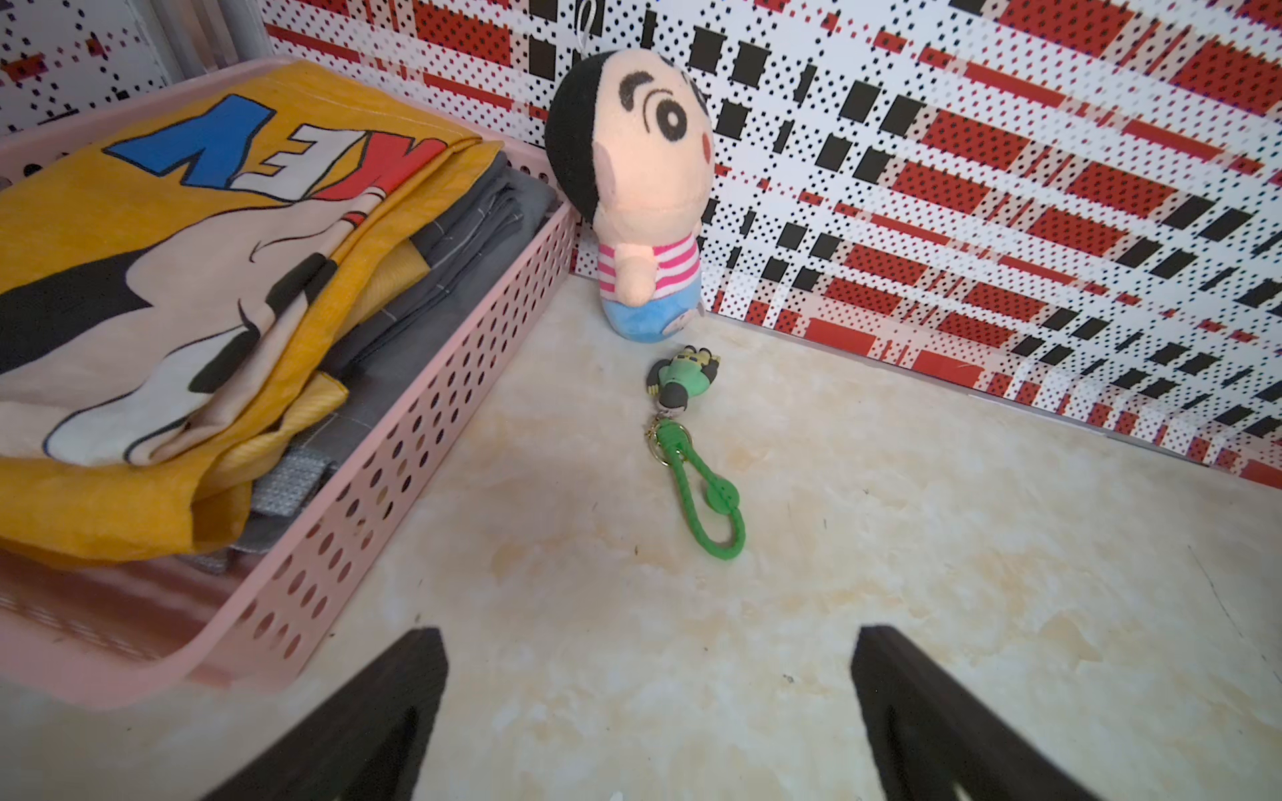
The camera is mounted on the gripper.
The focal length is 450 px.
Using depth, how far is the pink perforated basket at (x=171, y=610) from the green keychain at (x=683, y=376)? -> Approx. 28.1cm
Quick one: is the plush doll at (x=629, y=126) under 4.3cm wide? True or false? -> False
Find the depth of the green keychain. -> Approx. 32.1cm
